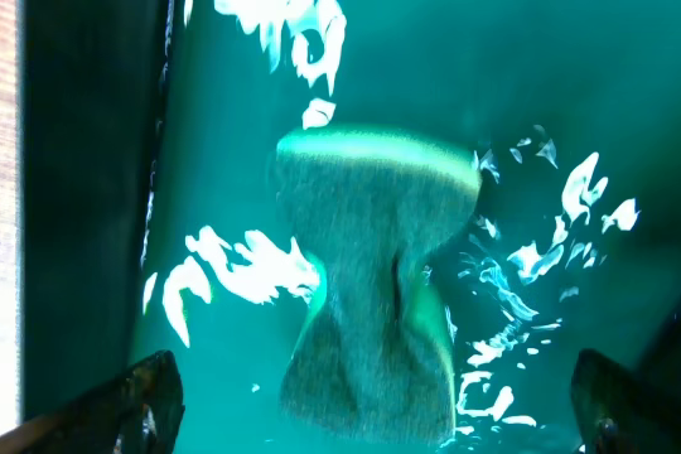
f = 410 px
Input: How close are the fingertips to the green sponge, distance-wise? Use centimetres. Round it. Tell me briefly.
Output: My estimate: 4 centimeters.
